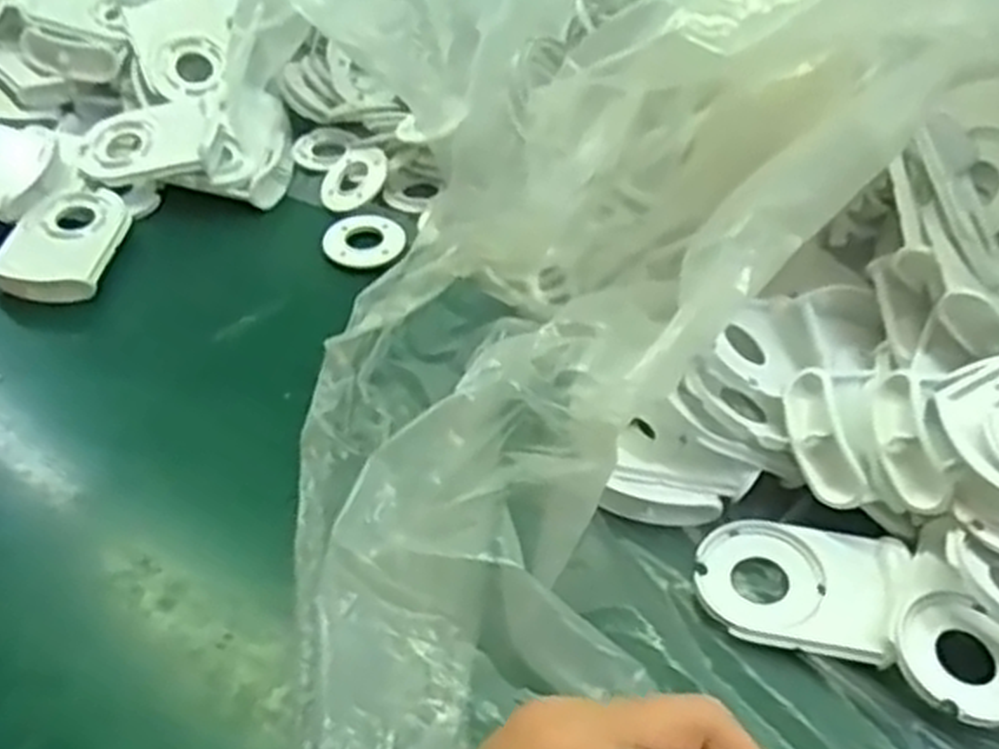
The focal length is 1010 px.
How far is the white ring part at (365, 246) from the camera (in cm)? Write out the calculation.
Edge pixels: (321, 241), (408, 241)
Real span ~ 4.9 cm
Span in the image = 408 - 321 = 87 px
Distance = focal length * real span / span in the image = 1010 * 4.9 / 87 = 56.9 cm
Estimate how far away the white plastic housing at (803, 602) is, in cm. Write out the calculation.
Edge pixels: (694, 569), (901, 605)
Real span ~ 8.5 cm
Span in the image = sqrt((901 - 694)**2 + (605 - 569)**2) = 210 px
Distance = focal length * real span / span in the image = 1010 * 8.5 / 210 = 40.9 cm
